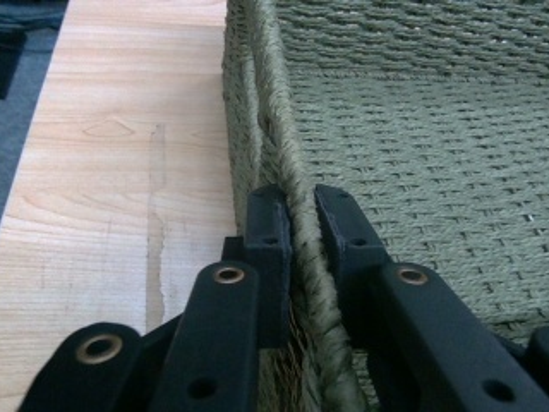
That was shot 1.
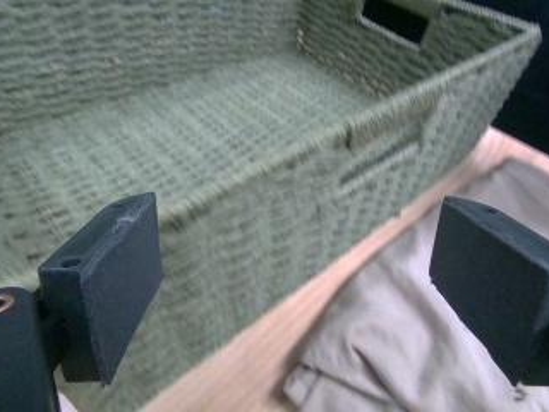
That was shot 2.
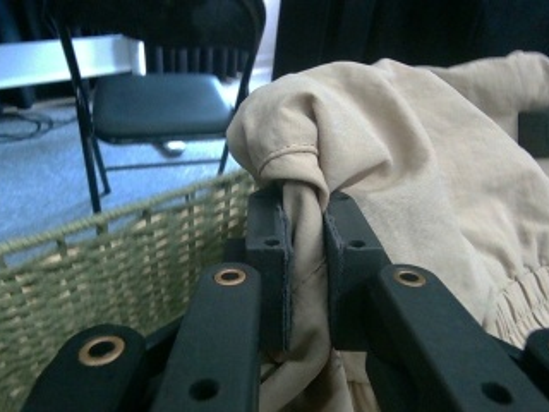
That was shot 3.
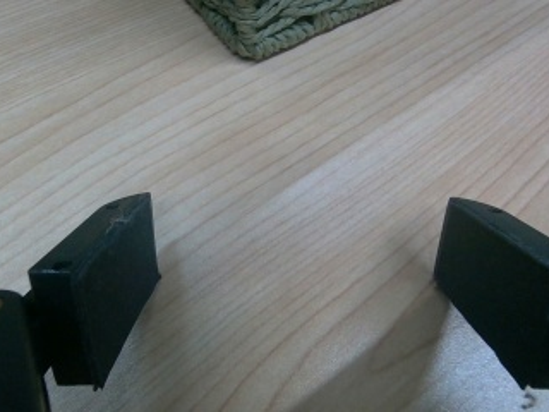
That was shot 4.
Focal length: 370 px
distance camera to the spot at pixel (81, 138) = 12 cm
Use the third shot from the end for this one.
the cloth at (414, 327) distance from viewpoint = 20 cm
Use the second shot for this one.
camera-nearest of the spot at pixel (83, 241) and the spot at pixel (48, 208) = the spot at pixel (83, 241)
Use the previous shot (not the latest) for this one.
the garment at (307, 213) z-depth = 9 cm
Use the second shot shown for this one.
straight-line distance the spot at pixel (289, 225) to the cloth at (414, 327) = 9 cm
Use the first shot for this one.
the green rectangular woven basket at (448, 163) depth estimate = 26 cm
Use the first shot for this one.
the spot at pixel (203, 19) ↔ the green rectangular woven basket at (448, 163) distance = 24 cm
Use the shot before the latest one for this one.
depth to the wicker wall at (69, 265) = 20 cm
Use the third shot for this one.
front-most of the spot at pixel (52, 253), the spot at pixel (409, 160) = the spot at pixel (409, 160)
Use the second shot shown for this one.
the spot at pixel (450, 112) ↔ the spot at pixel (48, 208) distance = 28 cm
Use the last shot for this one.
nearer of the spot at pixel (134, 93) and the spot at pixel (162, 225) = the spot at pixel (162, 225)
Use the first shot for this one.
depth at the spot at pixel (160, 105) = 26 cm
